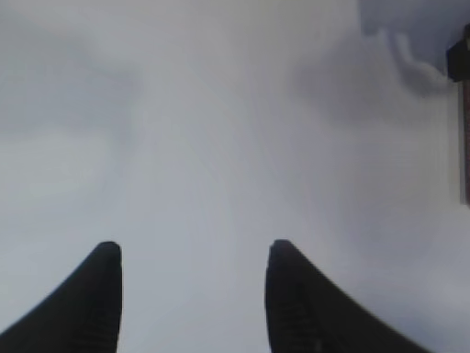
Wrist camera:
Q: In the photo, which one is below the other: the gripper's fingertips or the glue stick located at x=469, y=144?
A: The gripper's fingertips appear below the glue stick located at x=469, y=144 in the photo.
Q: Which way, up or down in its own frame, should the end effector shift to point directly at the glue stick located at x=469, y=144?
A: Go down.
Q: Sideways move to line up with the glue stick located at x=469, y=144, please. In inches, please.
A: Around 7.8 in to the right.
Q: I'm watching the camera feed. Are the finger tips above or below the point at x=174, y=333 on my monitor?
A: In the picture, the finger tips are above the point at x=174, y=333.
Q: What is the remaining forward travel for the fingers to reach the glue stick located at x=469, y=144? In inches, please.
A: 8.0 in ahead.
